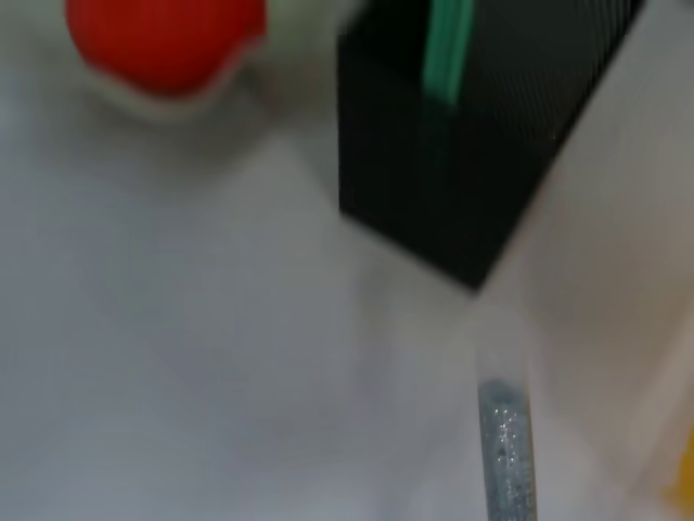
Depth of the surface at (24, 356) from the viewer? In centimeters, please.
The distance between the lens and the surface at (24, 356) is 27.1 centimeters.

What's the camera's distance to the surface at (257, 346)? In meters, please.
From the lens, the surface at (257, 346) is about 0.273 meters away.

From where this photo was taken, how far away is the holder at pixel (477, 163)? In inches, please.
The holder at pixel (477, 163) lies at roughly 8.3 inches from the camera.

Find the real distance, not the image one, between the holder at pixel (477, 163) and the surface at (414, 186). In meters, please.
The 3D distance between the holder at pixel (477, 163) and the surface at (414, 186) comes to 0.036 meters.

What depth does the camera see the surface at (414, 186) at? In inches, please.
The camera is separated from the surface at (414, 186) by 9.5 inches.

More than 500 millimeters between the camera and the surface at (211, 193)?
no

